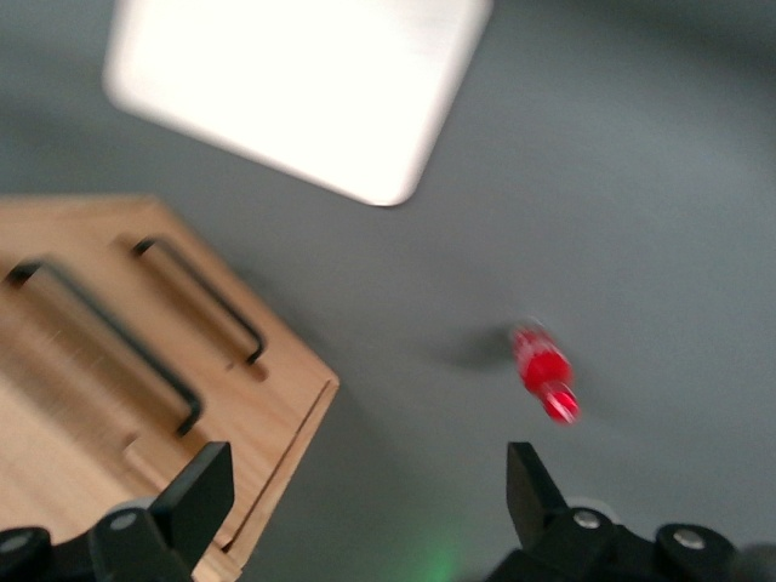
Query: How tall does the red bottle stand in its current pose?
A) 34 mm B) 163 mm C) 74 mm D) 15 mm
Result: B
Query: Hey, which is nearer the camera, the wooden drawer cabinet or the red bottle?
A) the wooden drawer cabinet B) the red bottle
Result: A
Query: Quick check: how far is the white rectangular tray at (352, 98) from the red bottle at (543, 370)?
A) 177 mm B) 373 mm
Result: B
